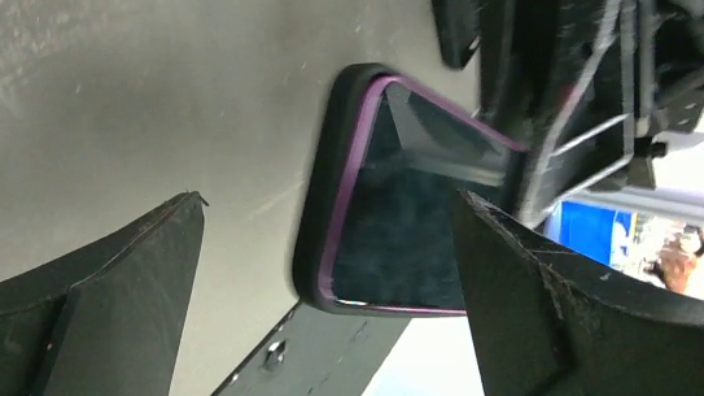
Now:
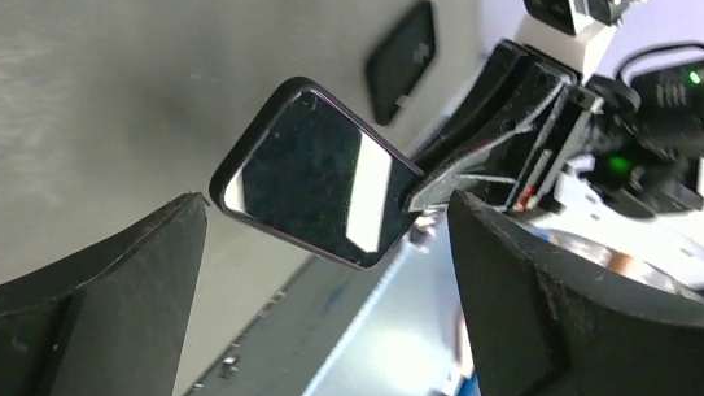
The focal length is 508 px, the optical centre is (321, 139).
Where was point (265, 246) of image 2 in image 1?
hidden
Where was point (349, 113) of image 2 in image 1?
moved
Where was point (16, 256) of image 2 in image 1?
out of view
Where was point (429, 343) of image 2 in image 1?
hidden
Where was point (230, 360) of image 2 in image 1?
[274, 347]
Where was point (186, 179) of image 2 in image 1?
[212, 105]
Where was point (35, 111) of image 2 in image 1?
out of view
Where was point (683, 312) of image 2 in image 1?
on the gripper
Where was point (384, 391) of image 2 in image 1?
[453, 389]
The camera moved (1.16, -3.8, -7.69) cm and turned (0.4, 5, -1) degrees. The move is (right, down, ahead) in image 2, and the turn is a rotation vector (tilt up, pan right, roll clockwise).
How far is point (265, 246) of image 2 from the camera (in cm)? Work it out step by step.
Same point in image 1: hidden, so can't triangulate
Estimated depth ≈ 37.6 cm
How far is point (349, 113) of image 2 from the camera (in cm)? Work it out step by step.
Same point in image 1: it moved, so can't triangulate
Estimated depth ≈ 25.5 cm
